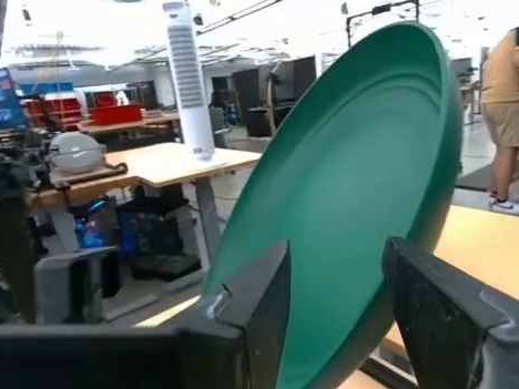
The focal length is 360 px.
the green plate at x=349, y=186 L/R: Right
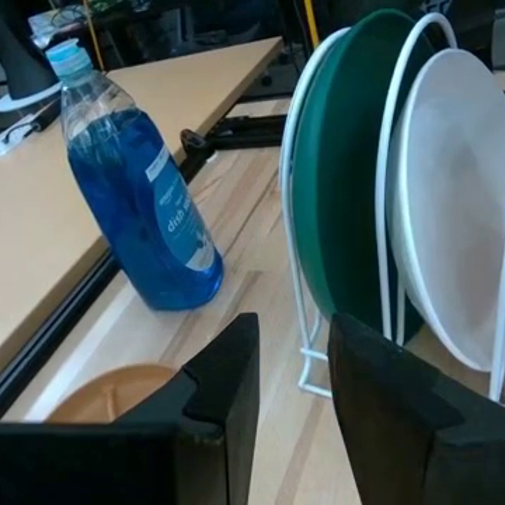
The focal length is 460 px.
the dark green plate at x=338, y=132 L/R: Right
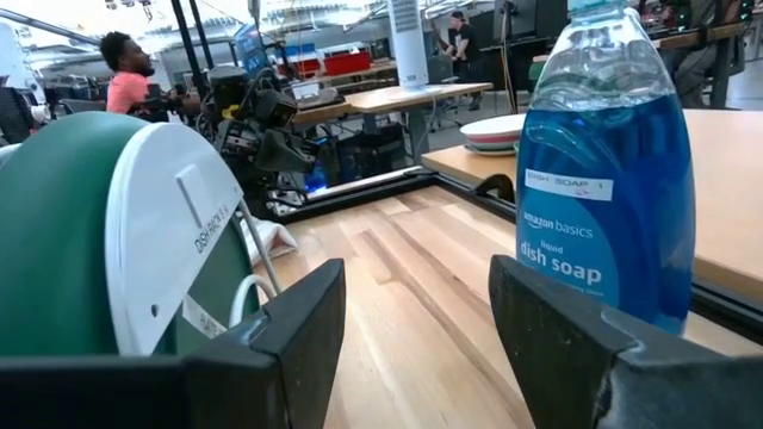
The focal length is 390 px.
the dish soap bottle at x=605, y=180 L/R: Right
